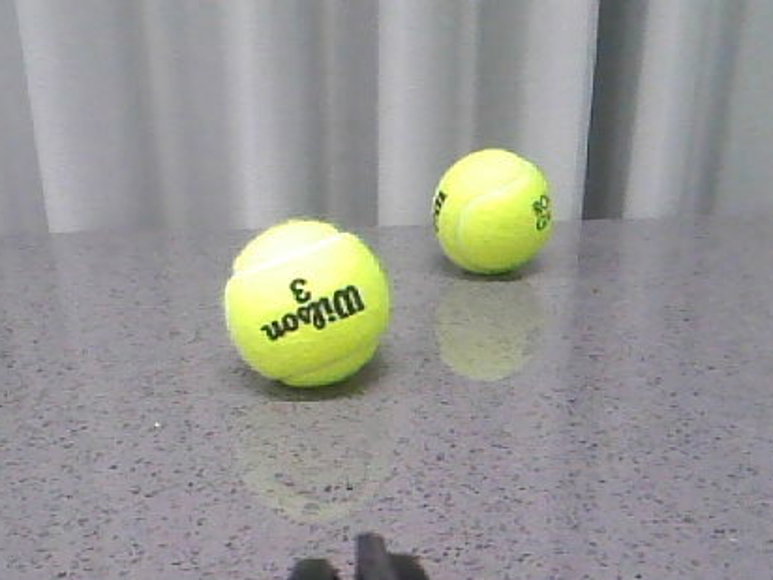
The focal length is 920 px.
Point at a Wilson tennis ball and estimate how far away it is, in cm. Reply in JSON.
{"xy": [492, 214], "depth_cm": 50.0}
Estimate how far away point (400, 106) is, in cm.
62.5
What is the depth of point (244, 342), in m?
0.372
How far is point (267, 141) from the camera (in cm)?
63.0
